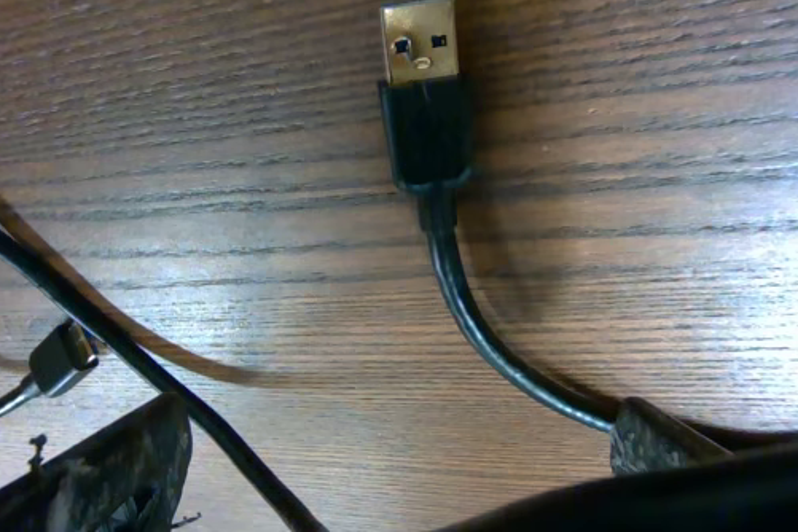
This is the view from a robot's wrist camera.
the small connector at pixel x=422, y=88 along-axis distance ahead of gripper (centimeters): 1.9
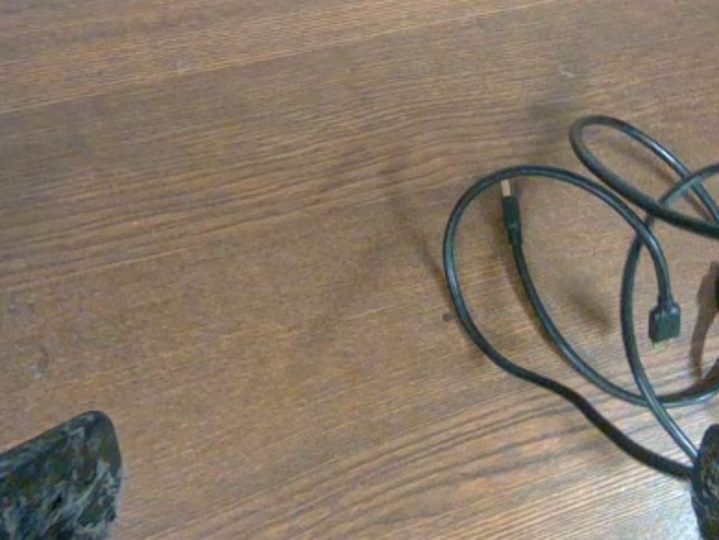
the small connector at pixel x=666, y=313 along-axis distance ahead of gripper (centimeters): 21.9
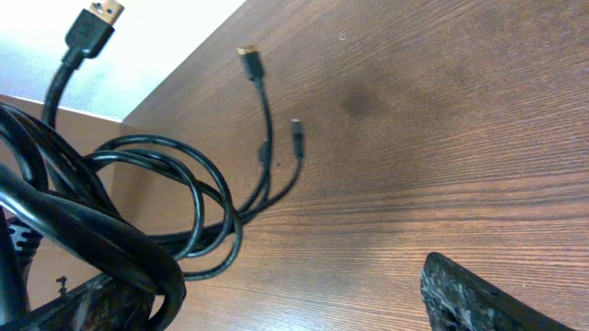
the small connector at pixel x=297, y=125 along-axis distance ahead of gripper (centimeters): 28.3
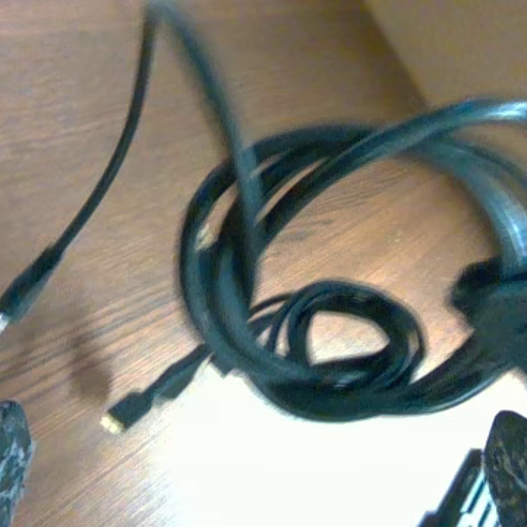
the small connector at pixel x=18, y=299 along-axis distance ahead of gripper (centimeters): 20.8
